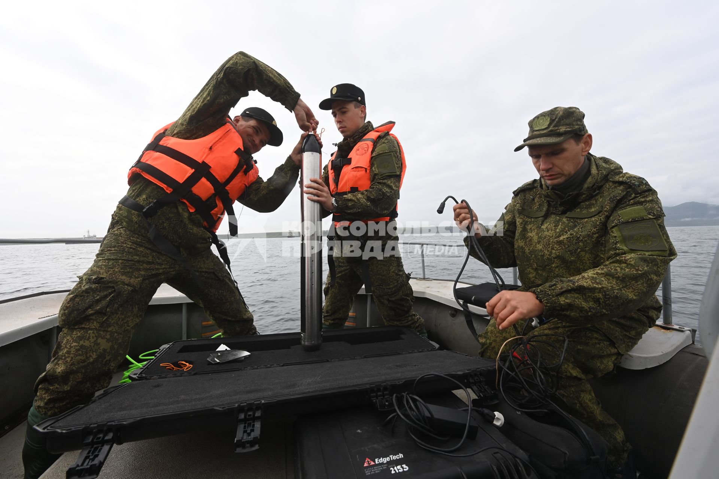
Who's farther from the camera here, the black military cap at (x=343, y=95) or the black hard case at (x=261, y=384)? Farther: the black military cap
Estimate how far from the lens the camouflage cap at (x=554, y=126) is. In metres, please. It's about 1.081 metres away.
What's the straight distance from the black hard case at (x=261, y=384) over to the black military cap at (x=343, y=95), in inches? approx 48.7 inches
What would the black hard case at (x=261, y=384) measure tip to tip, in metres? 1.165 metres.
